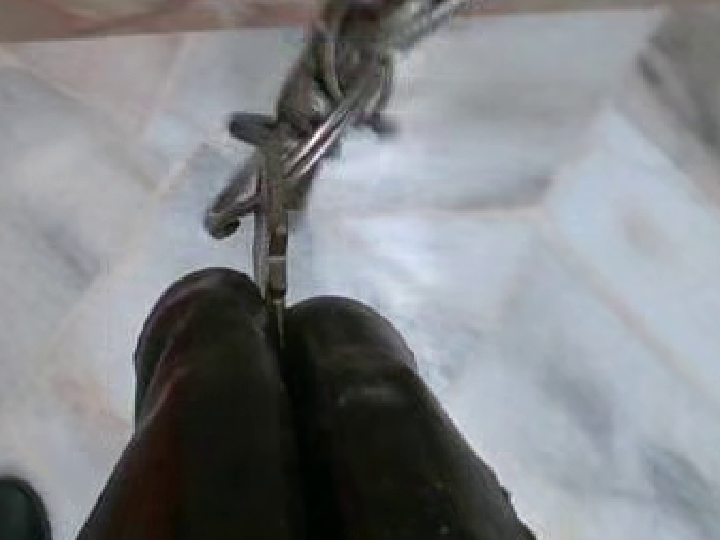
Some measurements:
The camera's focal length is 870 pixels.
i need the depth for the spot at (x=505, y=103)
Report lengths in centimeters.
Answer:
72.5
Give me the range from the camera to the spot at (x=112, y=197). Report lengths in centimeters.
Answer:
64.9
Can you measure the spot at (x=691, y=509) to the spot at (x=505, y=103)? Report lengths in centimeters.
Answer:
35.5
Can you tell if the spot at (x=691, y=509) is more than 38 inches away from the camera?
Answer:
no
